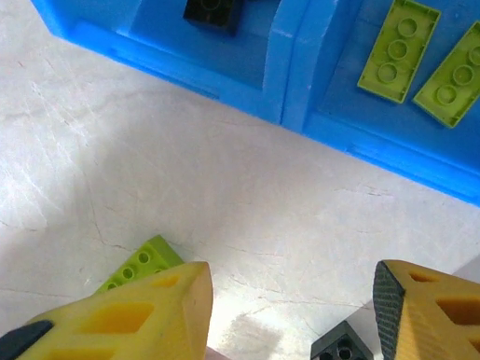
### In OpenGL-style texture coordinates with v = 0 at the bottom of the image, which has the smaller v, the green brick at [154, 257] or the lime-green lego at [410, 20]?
The green brick

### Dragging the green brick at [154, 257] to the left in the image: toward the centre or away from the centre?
Away from the centre

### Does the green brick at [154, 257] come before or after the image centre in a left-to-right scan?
Before

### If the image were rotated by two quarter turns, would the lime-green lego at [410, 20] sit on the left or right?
Left

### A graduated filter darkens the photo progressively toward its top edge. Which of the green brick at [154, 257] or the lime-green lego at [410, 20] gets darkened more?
The lime-green lego

